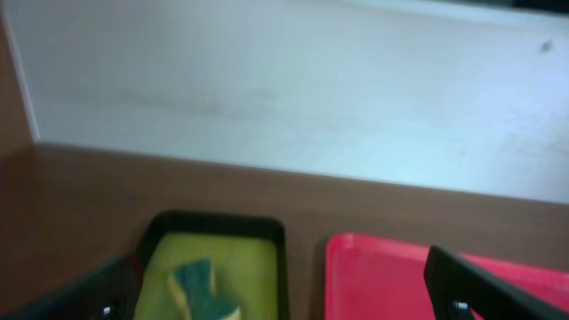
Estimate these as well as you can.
Operator: how should u move the fingers to reach the sponge (side, height, depth)
Options: left 8.6 cm, up 19.7 cm, forward 13.2 cm | right 8.6 cm, down 19.7 cm, forward 13.2 cm | right 8.6 cm, up 19.7 cm, forward 13.2 cm | left 8.6 cm, down 19.7 cm, forward 13.2 cm
Robot: left 8.6 cm, down 19.7 cm, forward 13.2 cm
